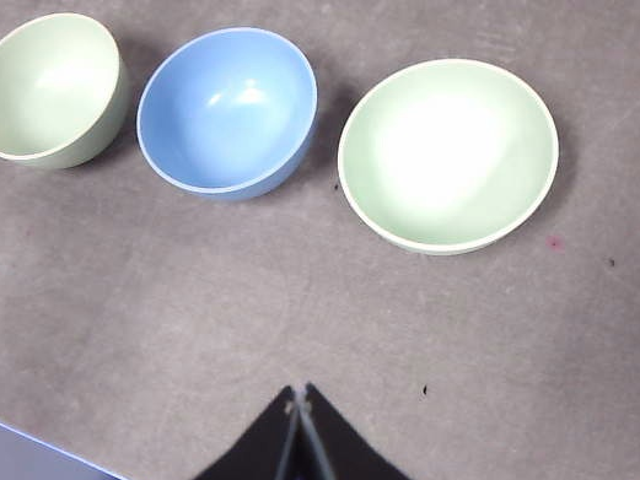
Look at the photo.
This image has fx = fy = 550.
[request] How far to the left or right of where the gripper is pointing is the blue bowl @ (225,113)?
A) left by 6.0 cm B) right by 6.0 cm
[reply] A
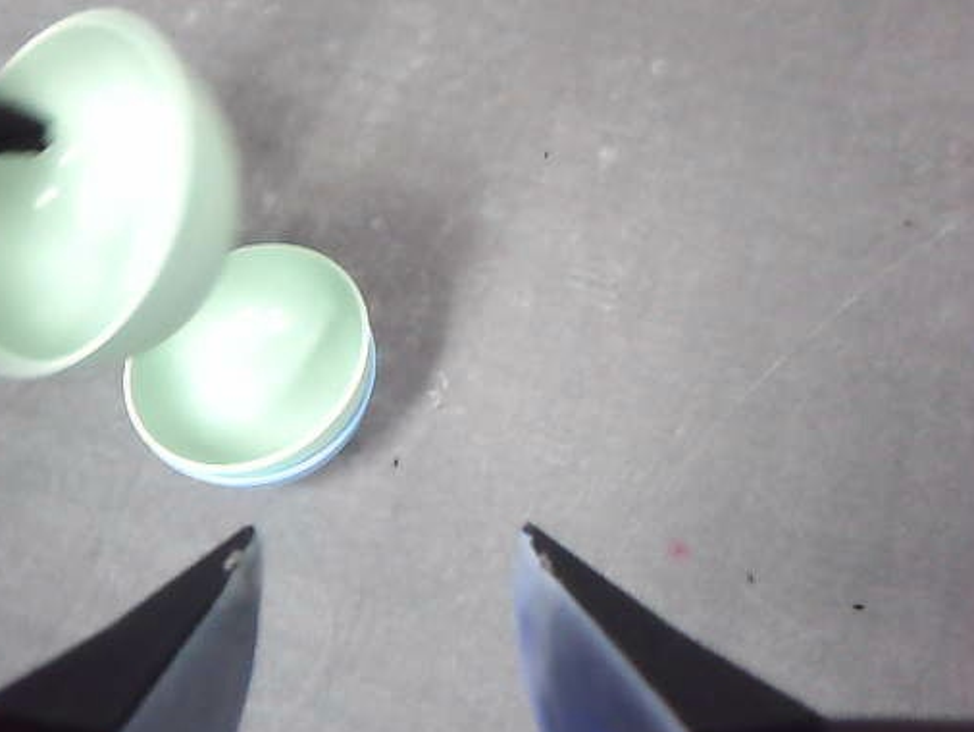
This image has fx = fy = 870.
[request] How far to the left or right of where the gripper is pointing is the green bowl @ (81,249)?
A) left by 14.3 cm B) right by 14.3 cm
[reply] A
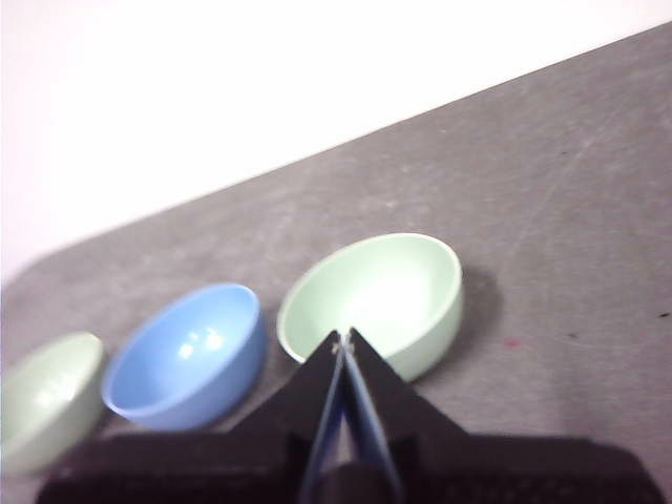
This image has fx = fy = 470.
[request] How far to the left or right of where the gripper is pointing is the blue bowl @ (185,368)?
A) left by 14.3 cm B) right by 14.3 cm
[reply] A
